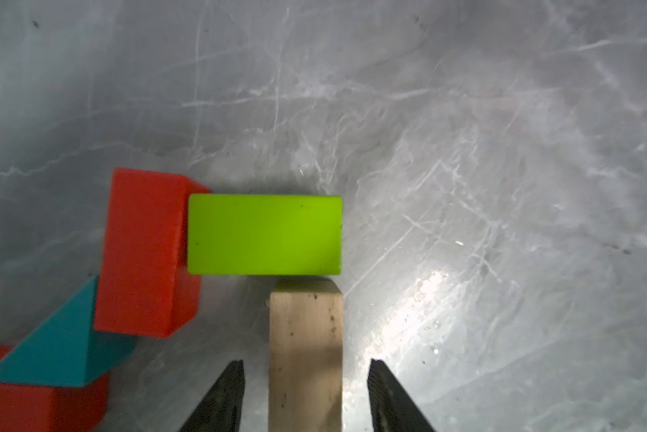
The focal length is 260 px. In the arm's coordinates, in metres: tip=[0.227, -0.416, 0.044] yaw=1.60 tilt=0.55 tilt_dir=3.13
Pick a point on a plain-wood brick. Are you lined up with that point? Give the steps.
Plain-wood brick: at (306, 355)
Where the gripper would land: (315, 372)
Offset right in the picture: about -0.004 m
Offset up in the picture: about 0.008 m
Picture right, in the arm's axes = (cos(yaw), sin(yaw)) = (cos(1.60), sin(1.60)) = (-0.029, 1.000)
Picture up, in the arm's axes = (-sin(yaw), cos(yaw)) = (-1.000, -0.029)
Move = offset right * picture right + offset up * picture up = -0.004 * (-0.029, 1.000) + 0.008 * (-1.000, -0.029) = (-0.008, -0.004) m
Target = tip + move = (0.227, -0.416) + (-0.008, -0.004) = (0.219, -0.420) m
Distance to move = sqrt((-0.008)^2 + (-0.004)^2) = 0.009 m
Lined up (within 0.02 m)? 0.009 < 0.02, so yes
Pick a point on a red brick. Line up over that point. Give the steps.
Red brick: at (144, 252)
Where the gripper would land: (315, 372)
Offset right in the picture: about -0.066 m
Offset up in the picture: about 0.042 m
Picture right, in the arm's axes = (cos(yaw), sin(yaw)) = (cos(1.60), sin(1.60)) = (-0.029, 1.000)
Picture up, in the arm's axes = (-sin(yaw), cos(yaw)) = (-1.000, -0.029)
Move = offset right * picture right + offset up * picture up = -0.066 * (-0.029, 1.000) + 0.042 * (-1.000, -0.029) = (-0.040, -0.067) m
Target = tip + move = (0.227, -0.416) + (-0.040, -0.067) = (0.187, -0.483) m
Distance to move = sqrt((-0.040)^2 + (-0.067)^2) = 0.078 m
Already lined up (within 0.02 m)? 0.078 >= 0.02, so no
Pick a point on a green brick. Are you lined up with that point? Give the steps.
Green brick: at (264, 234)
Where the gripper would land: (315, 372)
Offset right in the picture: about -0.020 m
Offset up in the picture: about 0.049 m
Picture right, in the arm's axes = (cos(yaw), sin(yaw)) = (cos(1.60), sin(1.60)) = (-0.029, 1.000)
Picture up, in the arm's axes = (-sin(yaw), cos(yaw)) = (-1.000, -0.029)
Move = offset right * picture right + offset up * picture up = -0.020 * (-0.029, 1.000) + 0.049 * (-1.000, -0.029) = (-0.048, -0.021) m
Target = tip + move = (0.227, -0.416) + (-0.048, -0.021) = (0.179, -0.437) m
Distance to move = sqrt((-0.048)^2 + (-0.021)^2) = 0.052 m
Lined up (within 0.02 m)? 0.052 >= 0.02, so no
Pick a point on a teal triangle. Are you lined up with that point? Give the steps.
Teal triangle: at (57, 355)
Where the gripper would land: (315, 372)
Offset right in the picture: about -0.098 m
Offset up in the picture: about 0.007 m
Picture right, in the arm's axes = (cos(yaw), sin(yaw)) = (cos(1.60), sin(1.60)) = (-0.029, 1.000)
Picture up, in the arm's axes = (-sin(yaw), cos(yaw)) = (-1.000, -0.029)
Move = offset right * picture right + offset up * picture up = -0.098 * (-0.029, 1.000) + 0.007 * (-1.000, -0.029) = (-0.004, -0.098) m
Target = tip + move = (0.227, -0.416) + (-0.004, -0.098) = (0.223, -0.514) m
Distance to move = sqrt((-0.004)^2 + (-0.098)^2) = 0.098 m
Lined up (within 0.02 m)? 0.098 >= 0.02, so no
